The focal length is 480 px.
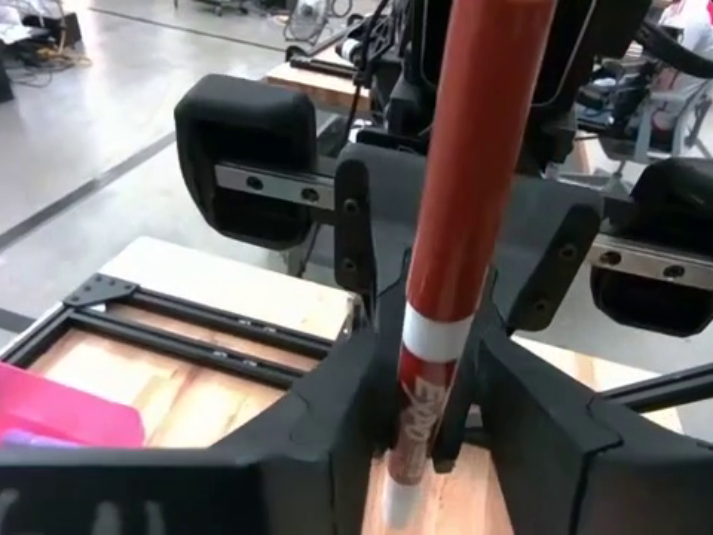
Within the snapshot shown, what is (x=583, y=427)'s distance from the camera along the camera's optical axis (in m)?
0.062

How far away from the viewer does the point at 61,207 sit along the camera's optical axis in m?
2.138

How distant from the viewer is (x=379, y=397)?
9.2 centimetres

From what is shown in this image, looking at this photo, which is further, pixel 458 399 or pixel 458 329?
pixel 458 399

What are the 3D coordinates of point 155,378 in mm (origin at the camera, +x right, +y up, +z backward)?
(-216, -119, -532)

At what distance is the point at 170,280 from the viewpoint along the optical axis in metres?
0.644

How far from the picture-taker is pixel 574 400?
7.0cm

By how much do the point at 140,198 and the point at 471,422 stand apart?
2.125 meters

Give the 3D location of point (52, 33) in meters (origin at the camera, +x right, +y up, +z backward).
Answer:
(-2.053, 1.588, -3.406)

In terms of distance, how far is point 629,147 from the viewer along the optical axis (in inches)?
77.47

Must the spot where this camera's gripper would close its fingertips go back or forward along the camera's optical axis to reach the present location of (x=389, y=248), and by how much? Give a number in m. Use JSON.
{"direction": "forward", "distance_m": 0.020}

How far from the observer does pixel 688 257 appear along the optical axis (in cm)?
14.2

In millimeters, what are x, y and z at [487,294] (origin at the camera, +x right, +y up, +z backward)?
(32, -7, -116)

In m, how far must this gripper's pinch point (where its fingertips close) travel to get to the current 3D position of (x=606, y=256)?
0.080

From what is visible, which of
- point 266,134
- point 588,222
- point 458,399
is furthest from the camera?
point 266,134

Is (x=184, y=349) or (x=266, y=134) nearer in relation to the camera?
(x=266, y=134)

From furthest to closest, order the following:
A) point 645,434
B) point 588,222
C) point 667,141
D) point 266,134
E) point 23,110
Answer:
1. point 23,110
2. point 667,141
3. point 266,134
4. point 588,222
5. point 645,434

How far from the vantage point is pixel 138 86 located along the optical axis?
326.7 centimetres

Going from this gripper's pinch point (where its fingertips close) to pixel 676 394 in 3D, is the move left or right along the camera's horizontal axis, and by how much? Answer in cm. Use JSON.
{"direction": "right", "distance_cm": 25.7}

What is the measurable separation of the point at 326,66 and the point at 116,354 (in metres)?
1.143

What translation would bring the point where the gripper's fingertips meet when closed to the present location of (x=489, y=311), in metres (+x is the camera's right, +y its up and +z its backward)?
(0.014, 0.010, -0.004)

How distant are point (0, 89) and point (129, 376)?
3031 mm

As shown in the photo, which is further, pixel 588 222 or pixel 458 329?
pixel 588 222

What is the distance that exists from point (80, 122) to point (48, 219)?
3.217 feet

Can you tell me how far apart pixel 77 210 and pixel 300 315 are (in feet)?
6.232

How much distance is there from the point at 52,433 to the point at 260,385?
194 millimetres

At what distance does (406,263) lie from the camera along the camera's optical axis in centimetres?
12.4
